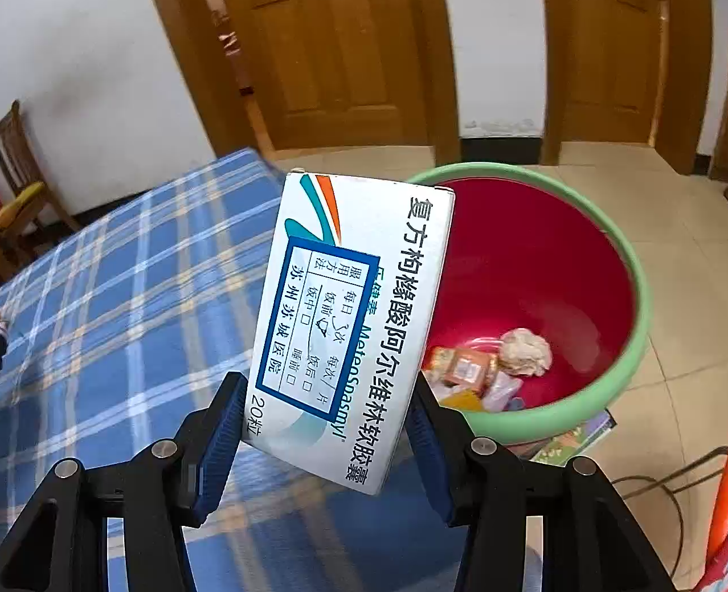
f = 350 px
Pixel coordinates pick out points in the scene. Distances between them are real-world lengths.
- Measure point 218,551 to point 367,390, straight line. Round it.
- Around 12 cm.
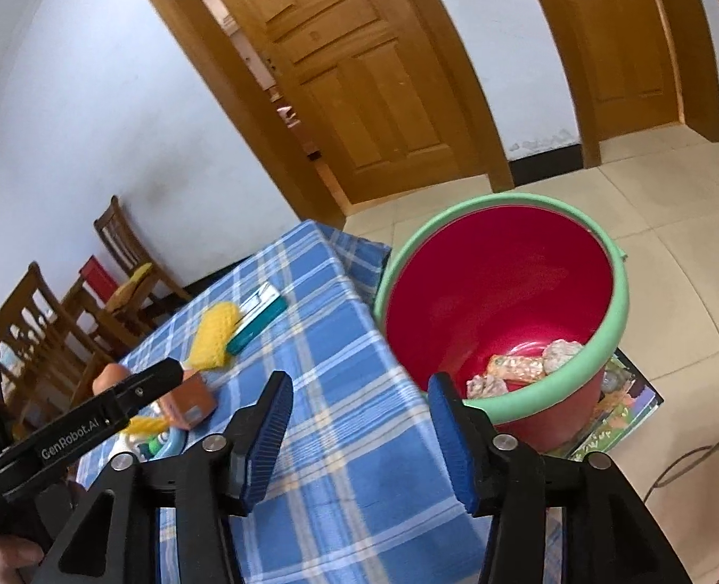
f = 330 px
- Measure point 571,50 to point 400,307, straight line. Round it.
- Around 125 cm.
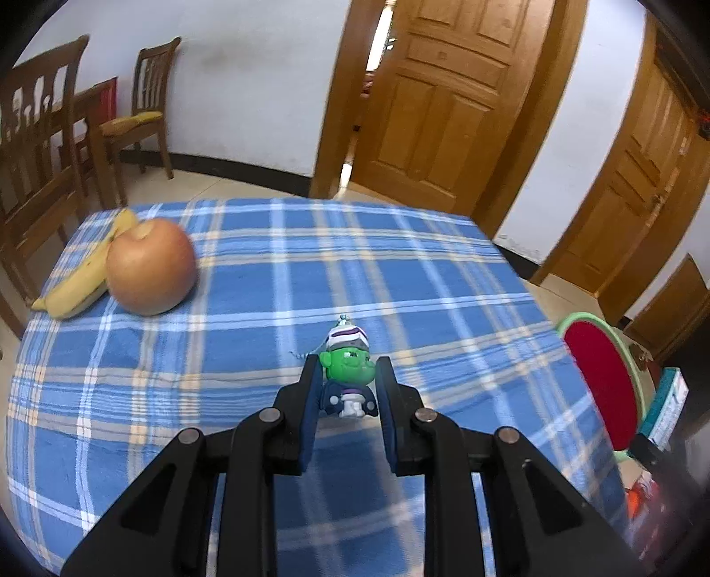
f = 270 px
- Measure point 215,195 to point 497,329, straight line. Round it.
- Around 148 cm.
